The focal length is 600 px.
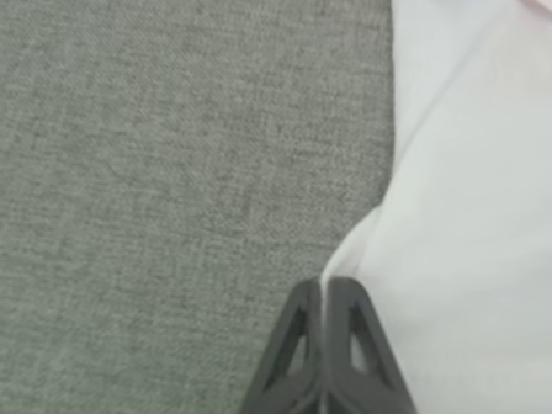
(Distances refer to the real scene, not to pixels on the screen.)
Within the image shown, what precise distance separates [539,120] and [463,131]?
0.016m

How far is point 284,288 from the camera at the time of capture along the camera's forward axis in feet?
0.367

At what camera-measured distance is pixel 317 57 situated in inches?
5.40

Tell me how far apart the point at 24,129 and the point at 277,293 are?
6.4 cm

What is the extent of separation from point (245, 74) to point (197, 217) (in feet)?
0.118

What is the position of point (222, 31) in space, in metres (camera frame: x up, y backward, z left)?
(0.039, -0.142, 0.011)

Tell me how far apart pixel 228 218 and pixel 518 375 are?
6.1 cm

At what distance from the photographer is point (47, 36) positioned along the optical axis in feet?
0.467

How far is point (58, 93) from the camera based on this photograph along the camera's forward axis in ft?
0.441

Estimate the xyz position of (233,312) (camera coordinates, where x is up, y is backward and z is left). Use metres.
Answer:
(-0.020, -0.110, 0.008)

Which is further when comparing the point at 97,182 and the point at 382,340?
the point at 97,182

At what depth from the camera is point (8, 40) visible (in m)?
0.142

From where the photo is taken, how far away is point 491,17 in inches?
5.36

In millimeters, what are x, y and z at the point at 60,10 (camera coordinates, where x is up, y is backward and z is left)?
(44, -146, 48)

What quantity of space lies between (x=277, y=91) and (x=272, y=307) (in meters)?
0.049

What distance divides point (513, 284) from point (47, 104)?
0.101 m

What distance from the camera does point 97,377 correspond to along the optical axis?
10.6 cm

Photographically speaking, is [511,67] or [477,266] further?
[511,67]

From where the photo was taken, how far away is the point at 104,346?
108 mm

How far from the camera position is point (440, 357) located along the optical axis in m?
0.100

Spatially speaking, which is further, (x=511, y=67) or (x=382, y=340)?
(x=511, y=67)
